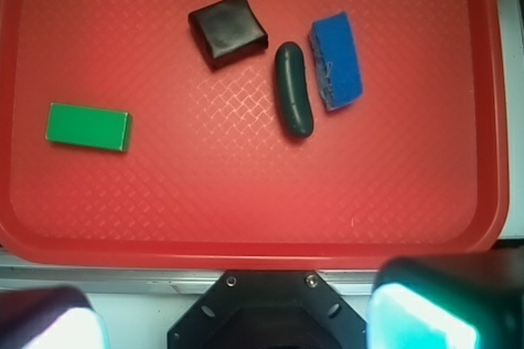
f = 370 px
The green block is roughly 29 mm across.
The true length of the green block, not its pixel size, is 62 mm.
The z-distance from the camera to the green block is 264 mm.
